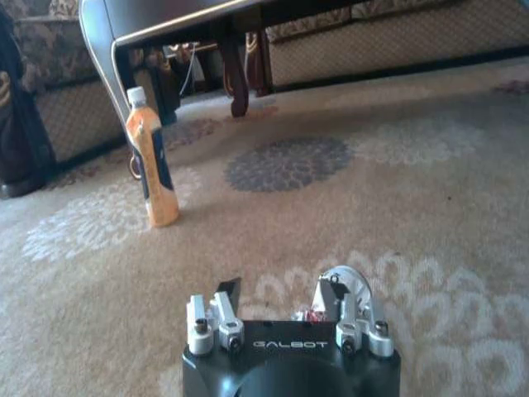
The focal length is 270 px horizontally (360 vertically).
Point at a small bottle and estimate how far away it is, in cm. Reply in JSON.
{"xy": [144, 126], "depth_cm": 51.2}
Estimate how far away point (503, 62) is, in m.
1.274
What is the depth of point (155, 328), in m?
0.351
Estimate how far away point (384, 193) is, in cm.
51.7
